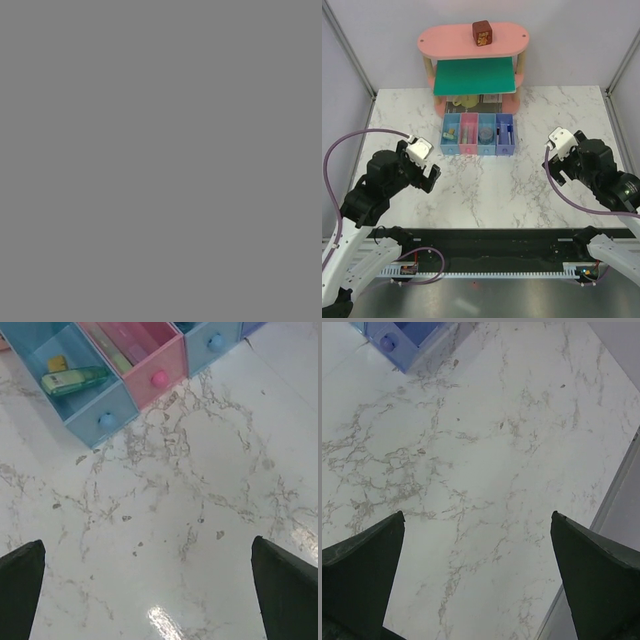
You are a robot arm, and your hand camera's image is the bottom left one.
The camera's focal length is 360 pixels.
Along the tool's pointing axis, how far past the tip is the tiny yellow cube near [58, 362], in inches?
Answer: 13 in more.
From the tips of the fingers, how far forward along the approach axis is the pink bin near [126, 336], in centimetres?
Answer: Something like 35 cm.
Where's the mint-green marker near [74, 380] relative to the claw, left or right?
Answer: The answer is left.
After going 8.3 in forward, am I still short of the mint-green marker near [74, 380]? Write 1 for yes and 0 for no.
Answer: 1
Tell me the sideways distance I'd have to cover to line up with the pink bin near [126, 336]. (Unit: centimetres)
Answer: Looks like 3 cm left.
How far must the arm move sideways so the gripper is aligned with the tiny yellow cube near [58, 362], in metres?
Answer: Something like 0.11 m left.
